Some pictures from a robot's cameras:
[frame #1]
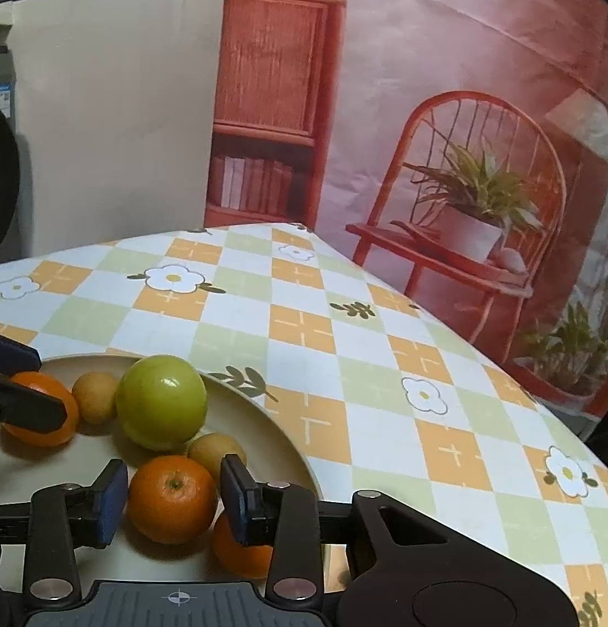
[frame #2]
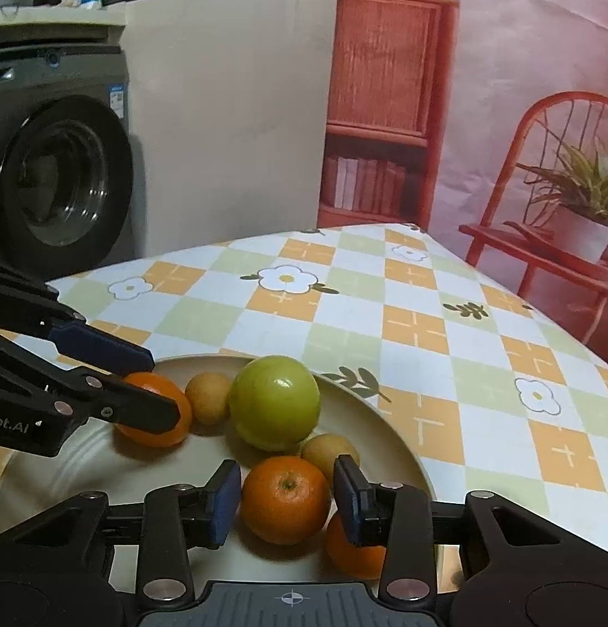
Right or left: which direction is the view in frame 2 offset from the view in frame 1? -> left
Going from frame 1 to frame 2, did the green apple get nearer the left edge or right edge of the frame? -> right edge
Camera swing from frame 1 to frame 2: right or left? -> left
